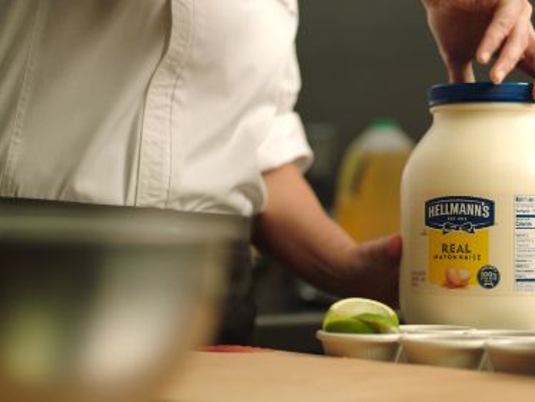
[request] Which is the far one, the lime half located at x=361, y=316 or the surface at x=110, y=9?
[reply] The surface at x=110, y=9.
[request] Is the white bowl located at x=532, y=355 further away from the camera than the blue plastic lid located at x=485, y=93?
[reply] No.
[request] Depth to the glass jar of mayonnaise located at x=489, y=212, please. Use feet.
[reply] 4.7 ft.
